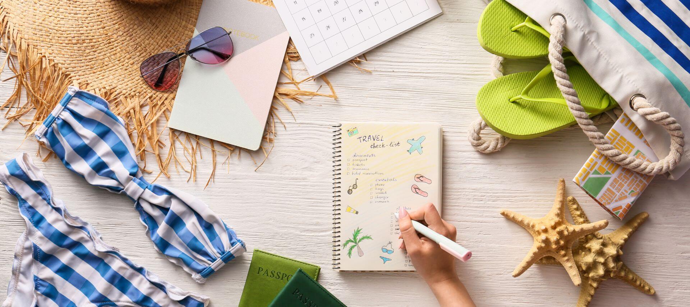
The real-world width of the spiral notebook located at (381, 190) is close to 0.158 m.
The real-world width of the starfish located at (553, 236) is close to 0.140 m.
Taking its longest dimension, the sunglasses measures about 0.135 m.
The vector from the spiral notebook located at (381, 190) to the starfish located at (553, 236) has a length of 0.233 m.
